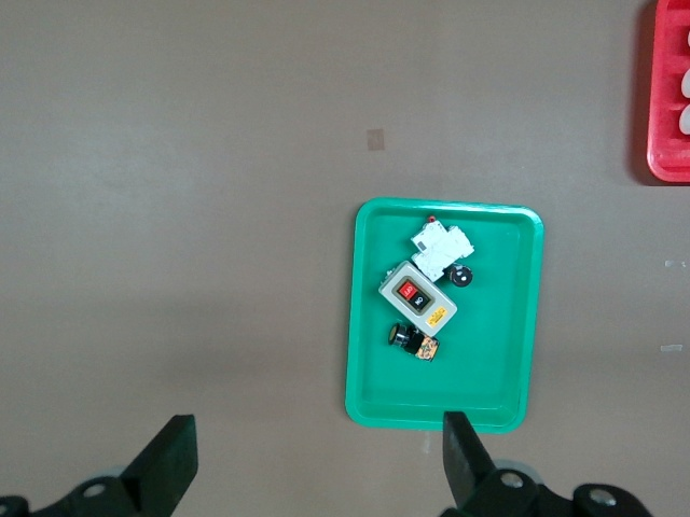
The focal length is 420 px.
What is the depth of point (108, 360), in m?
0.63
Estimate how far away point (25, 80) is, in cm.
59.3
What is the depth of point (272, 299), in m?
0.62
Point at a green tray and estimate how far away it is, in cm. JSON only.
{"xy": [367, 322], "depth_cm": 61.5}
